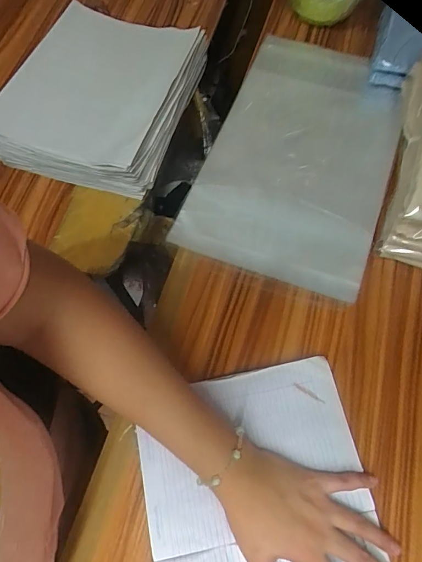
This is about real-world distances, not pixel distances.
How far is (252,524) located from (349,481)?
0.316 ft

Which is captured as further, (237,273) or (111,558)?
(237,273)

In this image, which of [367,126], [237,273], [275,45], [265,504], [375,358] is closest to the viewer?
[265,504]

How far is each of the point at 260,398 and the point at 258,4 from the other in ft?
3.311

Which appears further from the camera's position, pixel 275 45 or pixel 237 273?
pixel 275 45

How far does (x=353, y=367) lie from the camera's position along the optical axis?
0.416 m

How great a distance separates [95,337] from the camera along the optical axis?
0.280 meters

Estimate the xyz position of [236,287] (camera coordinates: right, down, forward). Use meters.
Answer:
(0.029, 0.008, 0.454)

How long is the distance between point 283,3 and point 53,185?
463mm

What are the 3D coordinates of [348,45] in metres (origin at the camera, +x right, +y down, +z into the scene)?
(0.229, -0.392, 0.665)

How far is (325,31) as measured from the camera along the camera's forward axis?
634mm

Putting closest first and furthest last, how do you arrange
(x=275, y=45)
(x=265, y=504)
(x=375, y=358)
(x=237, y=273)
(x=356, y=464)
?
1. (x=265, y=504)
2. (x=356, y=464)
3. (x=375, y=358)
4. (x=237, y=273)
5. (x=275, y=45)

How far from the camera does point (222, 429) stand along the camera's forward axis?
0.329 metres

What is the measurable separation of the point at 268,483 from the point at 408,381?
0.602 ft

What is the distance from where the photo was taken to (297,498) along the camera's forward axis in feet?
1.109

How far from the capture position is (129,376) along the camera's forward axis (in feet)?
0.972

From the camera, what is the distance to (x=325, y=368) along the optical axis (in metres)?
0.404

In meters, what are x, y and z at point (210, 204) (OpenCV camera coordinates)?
(-0.001, -0.095, 0.494)

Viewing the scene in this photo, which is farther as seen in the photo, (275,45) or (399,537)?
(275,45)

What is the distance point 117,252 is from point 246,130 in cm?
24.2

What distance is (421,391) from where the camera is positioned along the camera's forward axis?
1.322 feet

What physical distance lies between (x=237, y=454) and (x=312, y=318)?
0.173m

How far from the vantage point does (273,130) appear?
1.742 ft
